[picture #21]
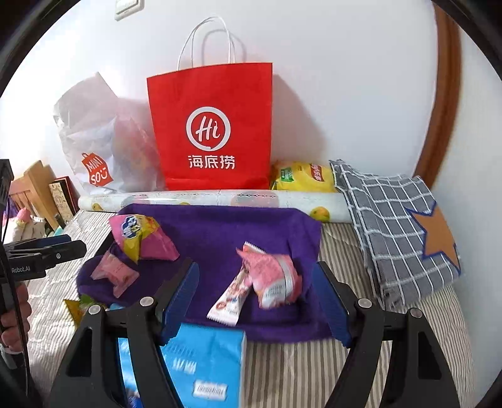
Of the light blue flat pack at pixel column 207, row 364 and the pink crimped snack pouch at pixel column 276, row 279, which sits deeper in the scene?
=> The pink crimped snack pouch is farther.
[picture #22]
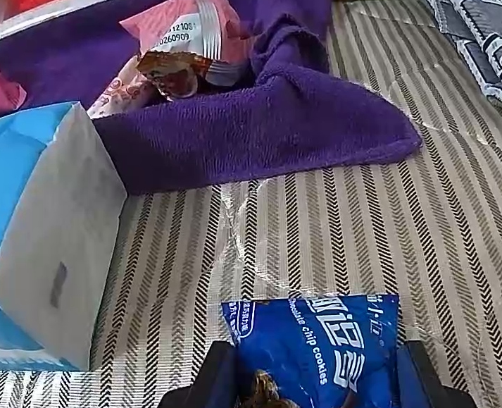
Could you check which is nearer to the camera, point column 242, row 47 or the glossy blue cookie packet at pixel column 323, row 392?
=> Looks like the glossy blue cookie packet at pixel column 323, row 392.
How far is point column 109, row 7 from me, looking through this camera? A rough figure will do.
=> 32 centimetres, roughly.
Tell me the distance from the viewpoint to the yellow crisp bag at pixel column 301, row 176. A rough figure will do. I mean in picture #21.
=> Depth: 39 centimetres.
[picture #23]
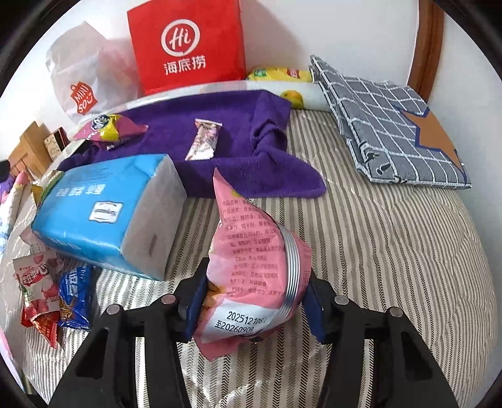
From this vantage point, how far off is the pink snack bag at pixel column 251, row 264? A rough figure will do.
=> That's 9 centimetres.
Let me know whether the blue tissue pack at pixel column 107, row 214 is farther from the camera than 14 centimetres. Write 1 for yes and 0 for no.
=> 0
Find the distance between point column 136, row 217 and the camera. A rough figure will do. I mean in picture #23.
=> Close to 10 centimetres.
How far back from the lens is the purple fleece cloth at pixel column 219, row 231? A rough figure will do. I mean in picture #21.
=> Somewhere near 32 centimetres.
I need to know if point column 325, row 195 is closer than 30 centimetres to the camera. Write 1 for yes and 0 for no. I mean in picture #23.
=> 1
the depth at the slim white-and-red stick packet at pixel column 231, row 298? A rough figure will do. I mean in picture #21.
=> Depth: 21 centimetres.
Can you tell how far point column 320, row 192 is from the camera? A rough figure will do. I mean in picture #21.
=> Around 36 centimetres.
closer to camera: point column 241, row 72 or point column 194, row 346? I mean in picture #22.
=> Point column 194, row 346 is closer.
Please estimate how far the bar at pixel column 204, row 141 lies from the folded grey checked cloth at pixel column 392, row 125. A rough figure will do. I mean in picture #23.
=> They're about 27 centimetres apart.
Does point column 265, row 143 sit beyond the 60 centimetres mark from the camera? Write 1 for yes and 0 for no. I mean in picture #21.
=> 0
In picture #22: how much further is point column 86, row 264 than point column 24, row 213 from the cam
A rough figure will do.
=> Roughly 3 centimetres.
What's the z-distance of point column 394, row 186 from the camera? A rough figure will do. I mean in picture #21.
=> That's 36 centimetres.
